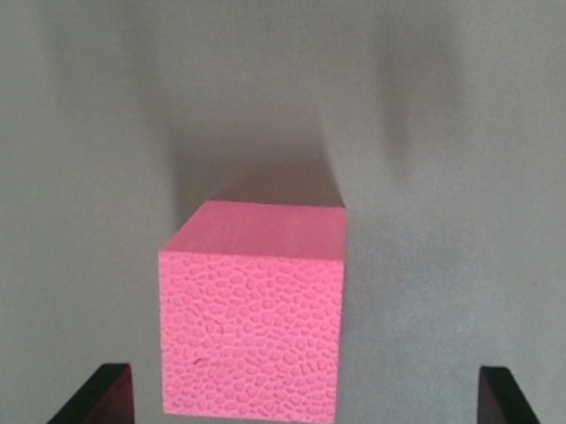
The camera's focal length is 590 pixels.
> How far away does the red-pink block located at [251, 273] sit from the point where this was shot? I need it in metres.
0.190
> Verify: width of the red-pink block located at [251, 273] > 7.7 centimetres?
No.
